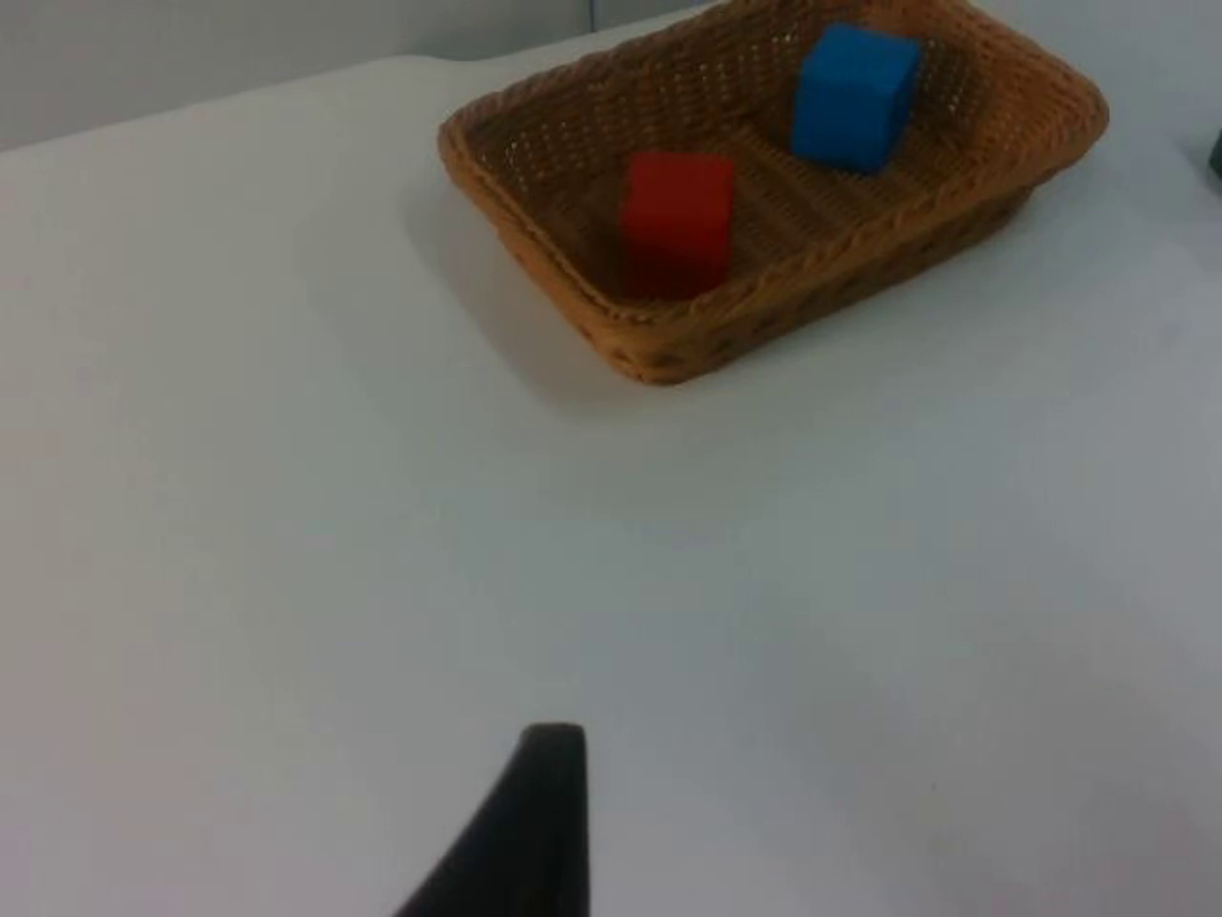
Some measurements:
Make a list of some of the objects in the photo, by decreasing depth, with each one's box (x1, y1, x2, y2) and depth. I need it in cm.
- brown wicker basket: [439, 0, 1107, 384], 61.0 cm
- blue cube: [792, 25, 922, 174], 58.9 cm
- red cube: [621, 151, 733, 298], 52.7 cm

